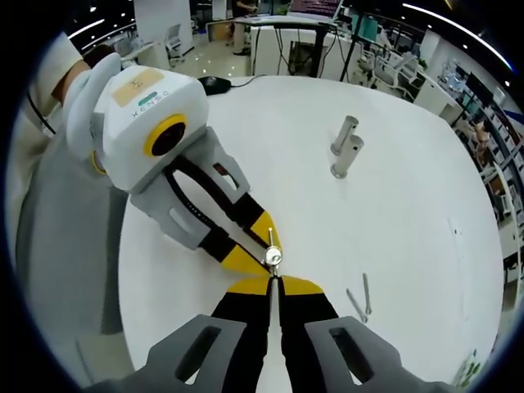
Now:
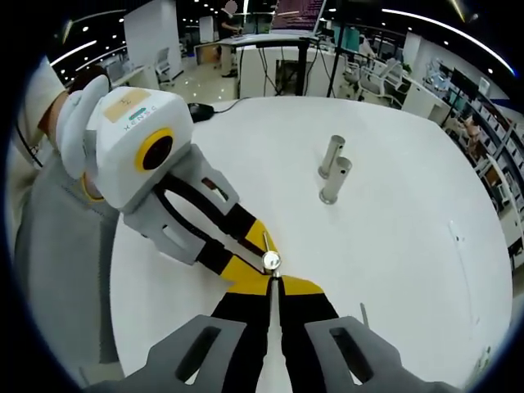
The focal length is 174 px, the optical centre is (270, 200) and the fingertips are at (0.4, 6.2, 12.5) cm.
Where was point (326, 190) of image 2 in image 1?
[337, 165]
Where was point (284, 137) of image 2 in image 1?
[299, 115]
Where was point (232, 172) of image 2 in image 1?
[242, 149]
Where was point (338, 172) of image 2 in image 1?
[350, 148]
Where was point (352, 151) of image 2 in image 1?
[363, 134]
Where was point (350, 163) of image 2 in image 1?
[362, 141]
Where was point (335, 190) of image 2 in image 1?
[346, 165]
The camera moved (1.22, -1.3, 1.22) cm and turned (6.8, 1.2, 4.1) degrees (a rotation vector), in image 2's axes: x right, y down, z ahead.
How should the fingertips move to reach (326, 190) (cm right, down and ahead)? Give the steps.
Match in image 1: (337, 165)
Lens distortion: small
Without the rotation = (337, 165) rotated by (-6.8, -1.2, -4.1) degrees = (330, 182)
Disparity in y = 182 - 190 = -8 px, too small to triangulate
Estimated depth ≈ 21.1 cm
Right of the camera ≈ 7.0 cm
Down from the camera ≈ -1.2 cm
Offset = (right, down, depth) - fingertips = (7.0, -1.2, 21.1) - (0.4, 6.2, 12.5) = (6.6, -7.4, 8.6) cm
If I closed now, would that point be between the fingertips? no
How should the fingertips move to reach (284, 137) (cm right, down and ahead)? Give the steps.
Match in image 1: (299, 115)
Lens distortion: small
Without the rotation = (299, 115) rotated by (-6.8, -1.2, -4.1) degrees = (289, 138)
Disparity in x = 289 - 284 = 5 px, too small to triangulate
Estimated depth ≈ 30.0 cm
Right of the camera ≈ 2.6 cm
Down from the camera ≈ -11.3 cm
Offset = (right, down, depth) - fingertips = (2.6, -11.3, 30.0) - (0.4, 6.2, 12.5) = (2.2, -17.5, 17.5) cm
If I closed now, would that point be between the fingertips? no
